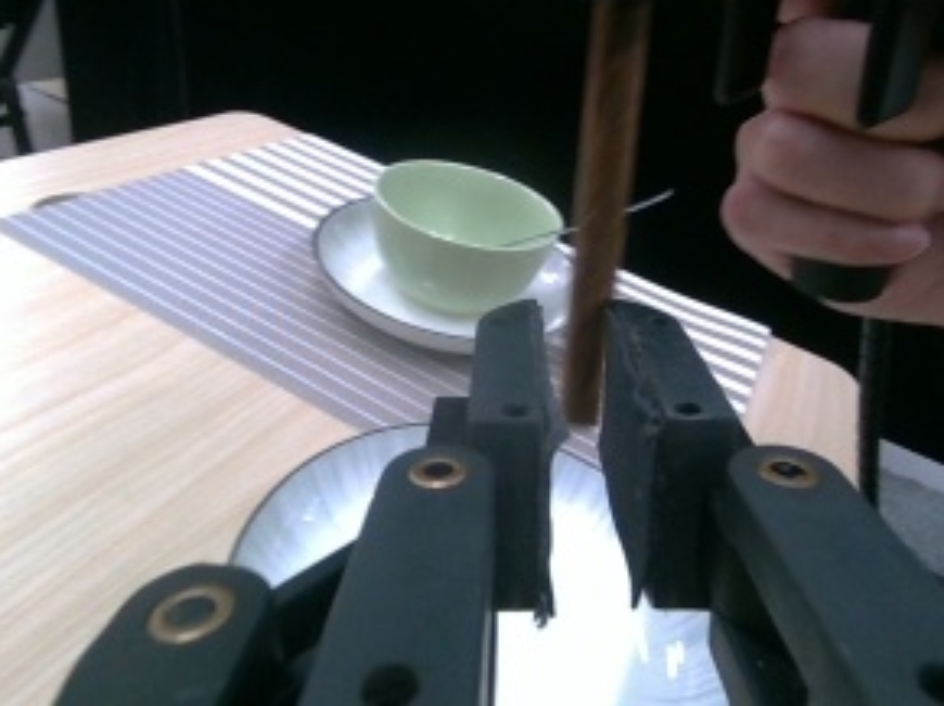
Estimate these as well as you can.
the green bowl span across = 10.1 cm.
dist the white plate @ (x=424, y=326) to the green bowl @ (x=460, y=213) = 12.2 cm.
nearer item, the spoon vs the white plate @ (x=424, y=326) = The white plate.
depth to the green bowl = 49.2 cm.
